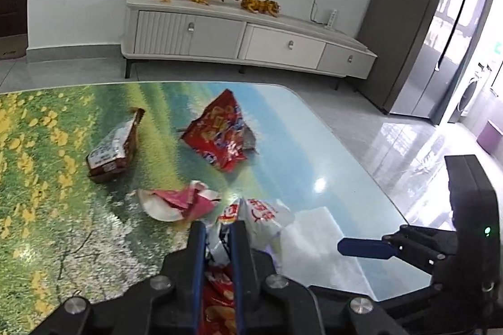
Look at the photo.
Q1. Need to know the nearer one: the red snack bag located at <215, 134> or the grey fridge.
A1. For the red snack bag located at <215, 134> versus the grey fridge, closer to the camera is the red snack bag.

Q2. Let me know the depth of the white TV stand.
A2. The range from the camera to the white TV stand is 1.27m.

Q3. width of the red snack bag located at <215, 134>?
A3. The breadth of the red snack bag located at <215, 134> is about 0.06m.

